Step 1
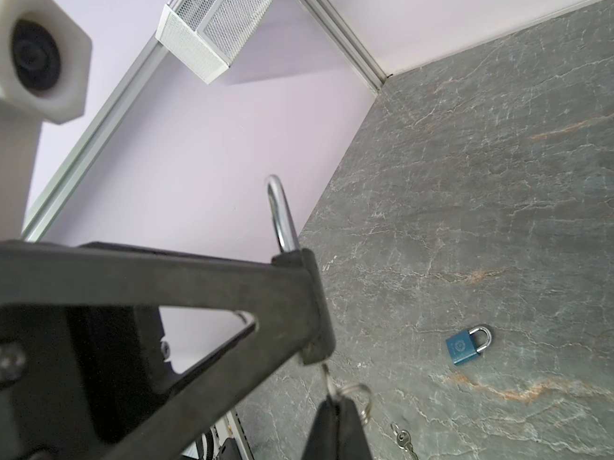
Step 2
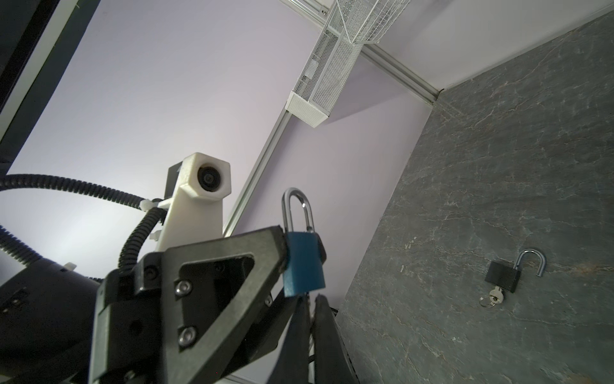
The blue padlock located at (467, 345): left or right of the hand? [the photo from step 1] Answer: right
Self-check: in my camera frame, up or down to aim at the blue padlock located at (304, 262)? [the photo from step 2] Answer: The answer is up.
